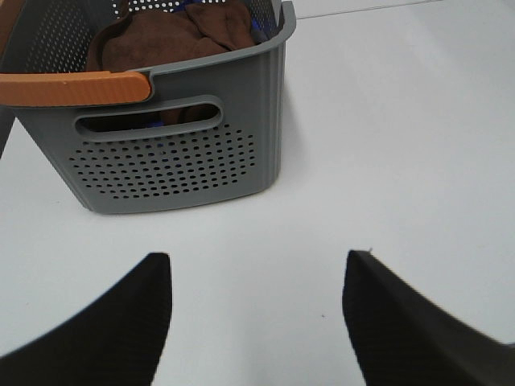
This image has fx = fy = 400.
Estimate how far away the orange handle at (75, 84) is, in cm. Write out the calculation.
Actual size ≈ 2.5 cm
Edge pixels: (75, 72), (75, 105)
Apparent size = 105 − 72 = 33 px
Distance from the camera = focal length × actual size ÷ apparent size = 400 × 2.5 ÷ 33 = 30.3 cm
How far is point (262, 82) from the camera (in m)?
0.327
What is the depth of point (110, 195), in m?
0.405
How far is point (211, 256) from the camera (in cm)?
40.1
